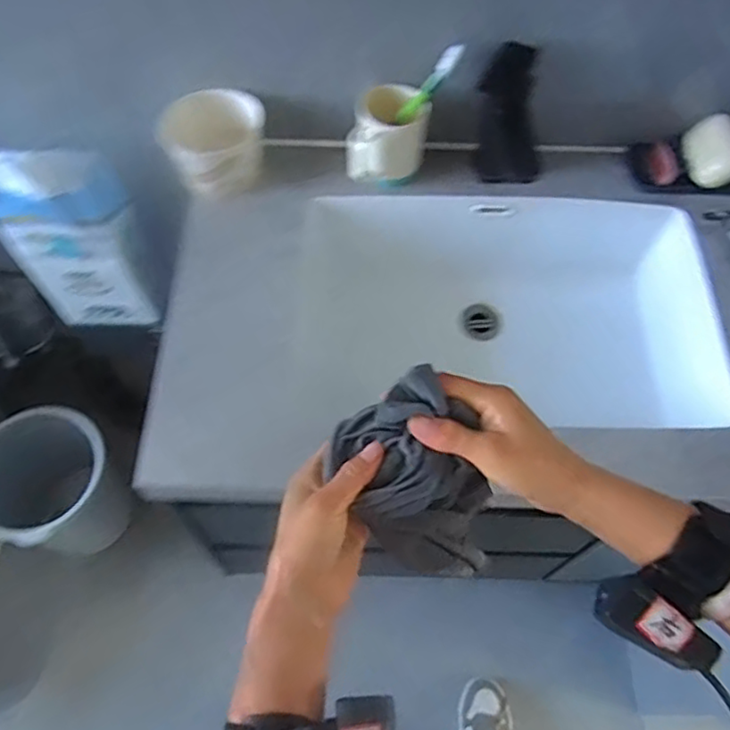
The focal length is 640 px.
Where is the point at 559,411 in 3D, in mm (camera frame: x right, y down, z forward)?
(280, 68, 924)

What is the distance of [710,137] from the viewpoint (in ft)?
2.639

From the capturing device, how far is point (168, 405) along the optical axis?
0.682 meters

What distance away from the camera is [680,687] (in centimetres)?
125.8

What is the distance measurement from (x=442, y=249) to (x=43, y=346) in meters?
0.854

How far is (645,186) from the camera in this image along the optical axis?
851 millimetres

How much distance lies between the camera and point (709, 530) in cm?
36.9

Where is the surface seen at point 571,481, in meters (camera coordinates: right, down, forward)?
(0.125, 0.071, 0.388)

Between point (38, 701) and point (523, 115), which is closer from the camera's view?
point (523, 115)

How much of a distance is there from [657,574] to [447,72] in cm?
60.5

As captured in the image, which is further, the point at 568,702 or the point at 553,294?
the point at 568,702

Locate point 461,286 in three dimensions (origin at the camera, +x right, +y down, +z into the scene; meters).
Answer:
(0.138, -0.111, 0.912)

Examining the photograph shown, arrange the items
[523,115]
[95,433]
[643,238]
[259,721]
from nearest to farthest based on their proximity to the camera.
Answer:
[259,721]
[523,115]
[643,238]
[95,433]

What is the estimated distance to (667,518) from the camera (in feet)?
1.277

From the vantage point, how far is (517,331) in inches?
36.36

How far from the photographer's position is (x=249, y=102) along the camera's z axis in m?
0.796

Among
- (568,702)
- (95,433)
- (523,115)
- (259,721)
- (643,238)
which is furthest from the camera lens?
(568,702)

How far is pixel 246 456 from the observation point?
2.276 feet

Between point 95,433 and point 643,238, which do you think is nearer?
point 643,238

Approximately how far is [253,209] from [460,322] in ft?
1.089

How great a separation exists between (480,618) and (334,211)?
41.00 inches

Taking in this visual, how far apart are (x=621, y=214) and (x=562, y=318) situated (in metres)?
0.158

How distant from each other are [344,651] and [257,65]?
1194 mm
